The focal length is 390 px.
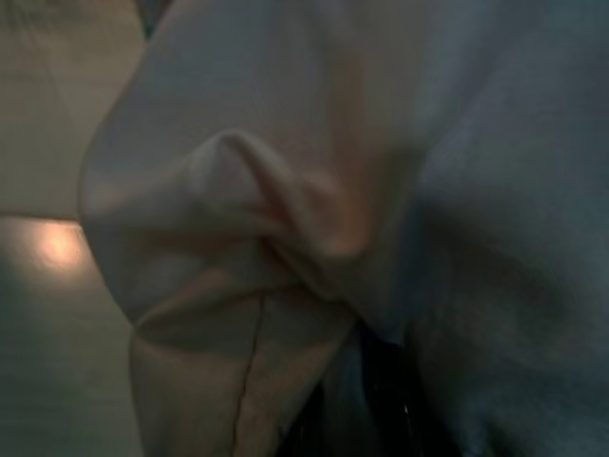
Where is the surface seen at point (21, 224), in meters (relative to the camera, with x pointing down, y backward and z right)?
(-0.008, -0.850, -0.632)

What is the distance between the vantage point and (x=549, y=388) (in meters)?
0.061

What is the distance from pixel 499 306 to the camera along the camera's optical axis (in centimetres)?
6.4

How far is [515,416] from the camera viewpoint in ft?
0.216

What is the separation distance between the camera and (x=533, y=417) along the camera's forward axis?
0.210 ft

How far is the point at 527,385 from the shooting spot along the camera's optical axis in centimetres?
6.2

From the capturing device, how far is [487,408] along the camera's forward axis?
0.249 feet

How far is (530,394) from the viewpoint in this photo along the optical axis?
0.207 feet

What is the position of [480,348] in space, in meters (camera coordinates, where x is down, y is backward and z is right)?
(0.020, -0.065, 0.029)

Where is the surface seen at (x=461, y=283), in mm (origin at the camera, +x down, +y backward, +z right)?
(10, -67, 27)

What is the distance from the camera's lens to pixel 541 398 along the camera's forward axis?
0.205ft

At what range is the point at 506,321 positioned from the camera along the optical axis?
63mm
